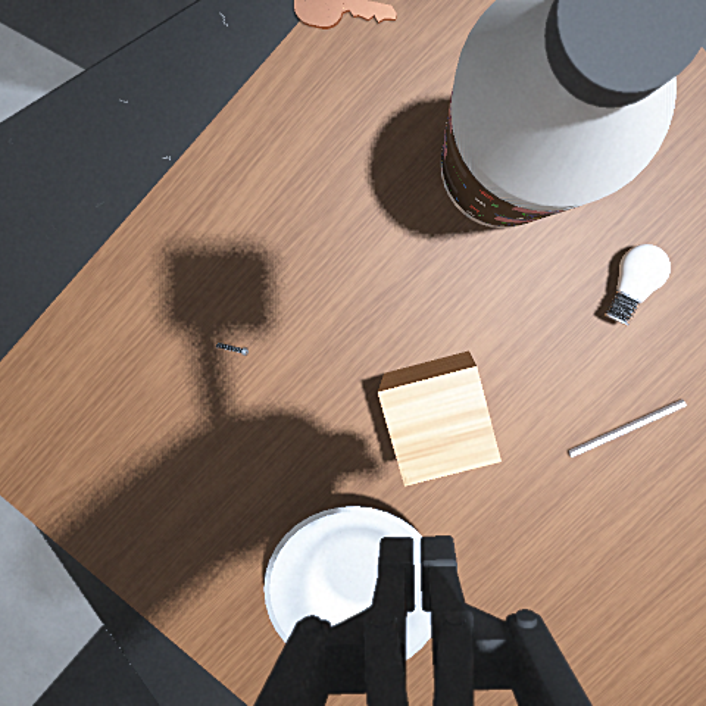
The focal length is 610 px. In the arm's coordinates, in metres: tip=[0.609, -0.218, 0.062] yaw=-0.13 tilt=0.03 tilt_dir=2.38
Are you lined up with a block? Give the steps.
Block: at (437, 418)
Spot straight below the gripper: (419, 439)
Gap right in the image ≈ 0.008 m
Gap up in the image ≈ 0.010 m
Image right, in the arm's axes = (cos(yaw), sin(yaw)) = (cos(-0.13), sin(-0.13)) = (0.992, -0.130)
Image up, in the arm's axes = (-sin(yaw), cos(yaw)) = (0.130, 0.992)
Move = gap right * image right + gap up * image up = 0.008 * (0.992, -0.130) + 0.010 * (0.130, 0.992) = (0.009, 0.009) m
Target = tip + move = (0.609, -0.218) + (0.009, 0.009) = (0.618, -0.209) m
Length of the move = sqrt(0.009^2 + 0.009^2) = 0.013 m
Lined up (within 0.02 m)? 0.013 < 0.02, so yes
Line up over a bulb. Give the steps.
Bulb: at (637, 280)
Spot straight below the gripper: (419, 439)
Gap right in the image ≈ 0.109 m
Gap up in the image ≈ 0.071 m
Image right, in the arm's axes = (cos(yaw), sin(yaw)) = (cos(-0.13), sin(-0.13)) = (0.992, -0.130)
Image up, in the arm's axes = (-sin(yaw), cos(yaw)) = (0.130, 0.992)
Move = gap right * image right + gap up * image up = 0.109 * (0.992, -0.130) + 0.071 * (0.130, 0.992) = (0.117, 0.056) m
Target = tip + move = (0.609, -0.218) + (0.117, 0.056) = (0.726, -0.162) m
Length of the move = sqrt(0.117^2 + 0.056^2) = 0.130 m
Already lined up (within 0.02 m)? 0.130 >= 0.02, so no
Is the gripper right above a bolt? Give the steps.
Bolt: at (233, 349)
Spot straight below the gripper: (419, 439)
Gap right in the image ≈ -0.099 m
Gap up in the image ≈ 0.039 m
Image right, in the arm's axes = (cos(yaw), sin(yaw)) = (cos(-0.13), sin(-0.13)) = (0.992, -0.130)
Image up, in the arm's axes = (-sin(yaw), cos(yaw)) = (0.130, 0.992)
Move = gap right * image right + gap up * image up = -0.099 * (0.992, -0.130) + 0.039 * (0.130, 0.992) = (-0.093, 0.052) m
Target = tip + move = (0.609, -0.218) + (-0.093, 0.052) = (0.516, -0.166) m
Length of the move = sqrt((-0.093)^2 + 0.052^2) = 0.107 m
Lined up (within 0.02 m)? 0.107 >= 0.02, so no
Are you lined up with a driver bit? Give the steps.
Driver bit: at (627, 428)
Spot straight below the gripper: (419, 439)
Gap right in the image ≈ 0.111 m
Gap up in the image ≈ -0.010 m
Image right, in the arm's axes = (cos(yaw), sin(yaw)) = (cos(-0.13), sin(-0.13)) = (0.992, -0.130)
Image up, in the arm's axes = (-sin(yaw), cos(yaw)) = (0.130, 0.992)
Move = gap right * image right + gap up * image up = 0.111 * (0.992, -0.130) + (-0.010) * (0.130, 0.992) = (0.109, -0.024) m
Target = tip + move = (0.609, -0.218) + (0.109, -0.024) = (0.718, -0.242) m
Length of the move = sqrt(0.109^2 + (-0.024)^2) = 0.112 m
Lined up (within 0.02 m)? 0.112 >= 0.02, so no
